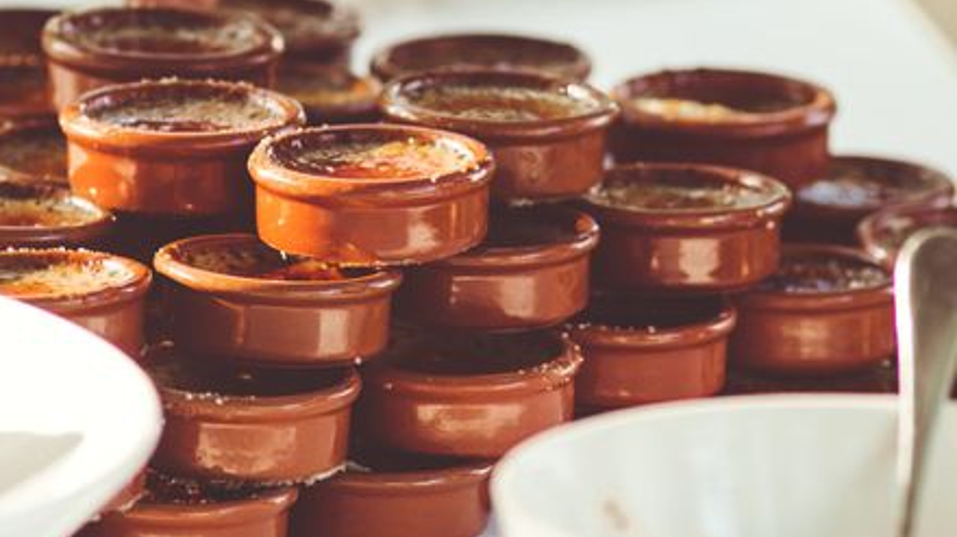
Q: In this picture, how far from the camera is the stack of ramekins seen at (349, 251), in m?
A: about 1.319 meters
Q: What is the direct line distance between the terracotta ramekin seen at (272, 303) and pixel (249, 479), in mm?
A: about 59 millimeters
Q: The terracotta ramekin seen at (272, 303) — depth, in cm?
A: about 130.9 centimeters
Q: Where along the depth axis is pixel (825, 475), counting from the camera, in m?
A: about 1.124 meters
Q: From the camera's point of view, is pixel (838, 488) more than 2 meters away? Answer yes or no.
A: no
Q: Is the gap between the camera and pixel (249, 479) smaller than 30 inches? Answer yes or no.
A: no
